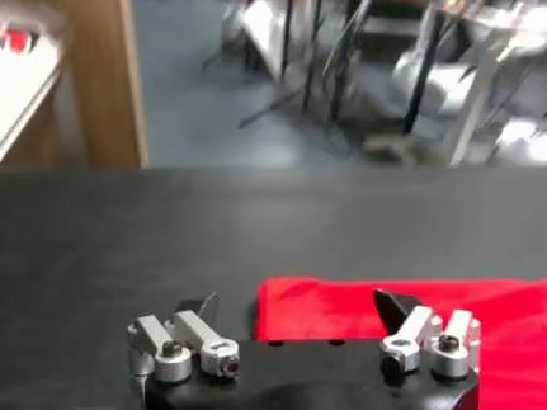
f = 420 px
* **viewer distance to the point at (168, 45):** 3489 mm.
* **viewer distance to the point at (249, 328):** 289 mm.
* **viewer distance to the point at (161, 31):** 3786 mm.
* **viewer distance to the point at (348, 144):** 2286 mm.
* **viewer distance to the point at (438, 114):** 2691 mm.
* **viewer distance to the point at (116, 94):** 854 mm.
